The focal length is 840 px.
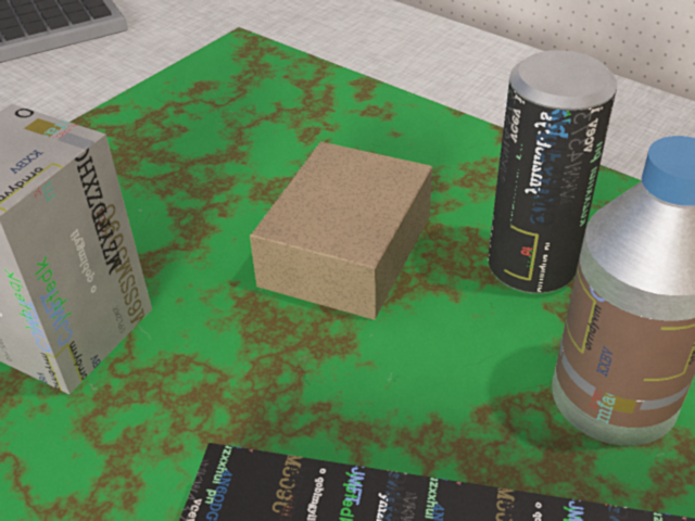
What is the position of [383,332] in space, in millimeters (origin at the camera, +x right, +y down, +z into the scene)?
(21, 41, 475)

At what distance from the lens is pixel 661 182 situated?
33.2cm

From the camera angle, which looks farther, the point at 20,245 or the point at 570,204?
the point at 570,204

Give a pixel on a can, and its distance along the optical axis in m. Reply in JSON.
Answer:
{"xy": [548, 167], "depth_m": 0.428}

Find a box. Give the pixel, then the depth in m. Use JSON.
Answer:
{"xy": [343, 229], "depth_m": 0.477}

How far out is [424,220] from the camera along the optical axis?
1.755ft

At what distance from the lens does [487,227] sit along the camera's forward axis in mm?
539

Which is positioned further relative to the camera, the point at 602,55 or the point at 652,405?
the point at 602,55

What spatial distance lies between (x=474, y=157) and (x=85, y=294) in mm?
291

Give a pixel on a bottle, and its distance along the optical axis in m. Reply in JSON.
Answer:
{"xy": [634, 307], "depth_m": 0.354}

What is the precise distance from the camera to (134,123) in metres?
0.638

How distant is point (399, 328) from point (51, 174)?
0.671 ft

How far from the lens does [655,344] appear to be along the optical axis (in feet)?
1.195

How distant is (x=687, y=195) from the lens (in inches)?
13.00

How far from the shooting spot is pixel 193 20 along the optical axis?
2.498 feet

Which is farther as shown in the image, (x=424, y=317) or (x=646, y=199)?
(x=424, y=317)

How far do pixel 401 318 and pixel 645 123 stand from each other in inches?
10.71

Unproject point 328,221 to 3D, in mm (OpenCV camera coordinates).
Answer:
(-11, -22, 482)

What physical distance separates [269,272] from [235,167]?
13.1cm

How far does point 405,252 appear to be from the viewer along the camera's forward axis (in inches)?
20.06
